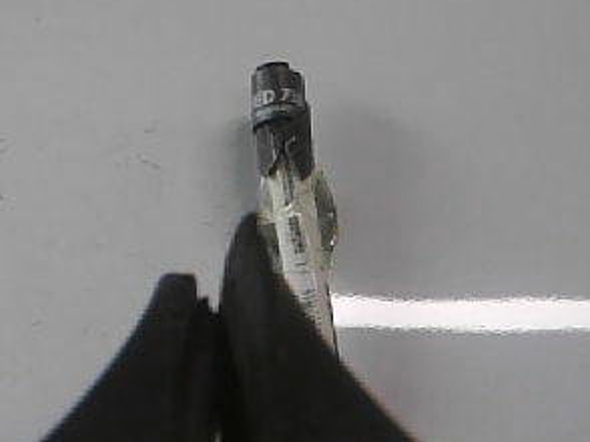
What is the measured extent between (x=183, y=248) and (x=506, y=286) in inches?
4.74

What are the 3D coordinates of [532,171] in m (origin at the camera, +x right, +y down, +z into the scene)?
(0.090, -0.019, 0.383)

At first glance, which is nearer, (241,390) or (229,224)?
(241,390)

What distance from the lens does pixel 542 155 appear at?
1.261 feet

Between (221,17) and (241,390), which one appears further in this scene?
(221,17)

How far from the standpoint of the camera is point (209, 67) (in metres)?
0.379

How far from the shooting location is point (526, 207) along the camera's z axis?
14.98 inches

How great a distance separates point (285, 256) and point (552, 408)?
0.112m

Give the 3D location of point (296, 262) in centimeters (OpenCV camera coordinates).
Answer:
(0.0, 1.4, 34.5)

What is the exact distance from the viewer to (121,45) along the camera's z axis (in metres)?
0.378

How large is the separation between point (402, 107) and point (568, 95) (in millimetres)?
65

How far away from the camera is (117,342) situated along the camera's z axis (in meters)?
0.359

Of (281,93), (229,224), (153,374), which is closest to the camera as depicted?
(153,374)

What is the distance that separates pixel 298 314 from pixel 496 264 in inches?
10.97

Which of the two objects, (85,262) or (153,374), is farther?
(85,262)

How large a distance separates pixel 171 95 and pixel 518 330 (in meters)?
0.156

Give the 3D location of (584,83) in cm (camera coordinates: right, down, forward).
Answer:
(11.3, -5.4, 39.1)

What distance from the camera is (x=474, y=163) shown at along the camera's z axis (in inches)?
15.02

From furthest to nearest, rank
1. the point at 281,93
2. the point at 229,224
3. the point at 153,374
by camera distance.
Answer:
1. the point at 229,224
2. the point at 281,93
3. the point at 153,374

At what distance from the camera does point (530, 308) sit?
37.5cm

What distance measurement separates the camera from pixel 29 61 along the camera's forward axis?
374 millimetres

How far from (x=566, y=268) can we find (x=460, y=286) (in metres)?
0.040

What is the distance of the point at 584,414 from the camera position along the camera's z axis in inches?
14.58
